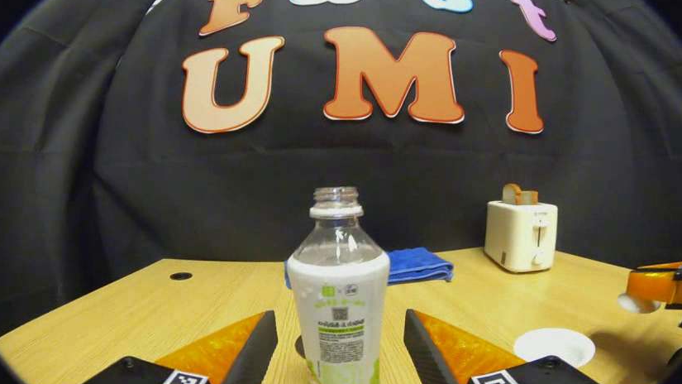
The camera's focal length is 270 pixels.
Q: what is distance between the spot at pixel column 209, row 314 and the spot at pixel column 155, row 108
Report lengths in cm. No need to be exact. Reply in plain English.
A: Just about 64 cm.
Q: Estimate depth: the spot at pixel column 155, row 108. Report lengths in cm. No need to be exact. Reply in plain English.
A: Looks like 59 cm.
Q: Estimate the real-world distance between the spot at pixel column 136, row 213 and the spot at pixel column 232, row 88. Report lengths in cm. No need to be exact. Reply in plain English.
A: About 48 cm apart.
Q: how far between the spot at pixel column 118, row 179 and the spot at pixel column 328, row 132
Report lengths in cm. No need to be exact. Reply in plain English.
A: approx 64 cm
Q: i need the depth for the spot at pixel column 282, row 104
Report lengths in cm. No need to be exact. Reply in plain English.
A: Maybe 60 cm.
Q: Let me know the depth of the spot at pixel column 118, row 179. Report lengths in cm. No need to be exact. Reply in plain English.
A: It's roughly 58 cm from the lens.
